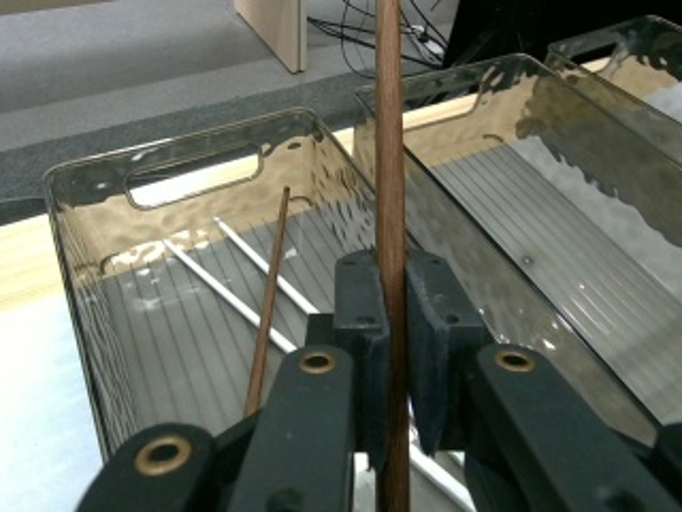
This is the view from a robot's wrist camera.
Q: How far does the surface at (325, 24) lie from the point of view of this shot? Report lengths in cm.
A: 193.9 cm
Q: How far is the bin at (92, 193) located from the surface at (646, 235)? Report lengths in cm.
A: 35.5 cm
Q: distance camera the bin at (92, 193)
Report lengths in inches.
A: 10.5 in
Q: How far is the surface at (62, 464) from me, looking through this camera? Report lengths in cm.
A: 22.3 cm
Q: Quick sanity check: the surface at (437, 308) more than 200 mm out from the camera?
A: No
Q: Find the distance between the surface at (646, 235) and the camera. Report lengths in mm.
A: 309 mm
